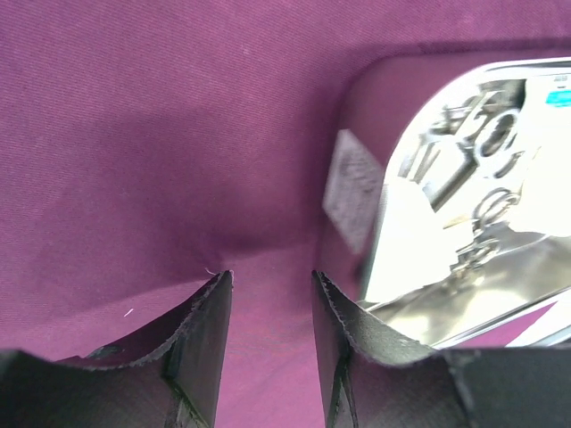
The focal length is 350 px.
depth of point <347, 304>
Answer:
Approximately 10.2 cm.
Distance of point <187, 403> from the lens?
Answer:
7.6 cm, roughly.
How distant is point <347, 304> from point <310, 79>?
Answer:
Around 7.8 cm.
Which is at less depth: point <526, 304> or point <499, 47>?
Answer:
Going with point <499, 47>.
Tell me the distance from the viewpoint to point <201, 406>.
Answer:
The depth is 8.9 cm.
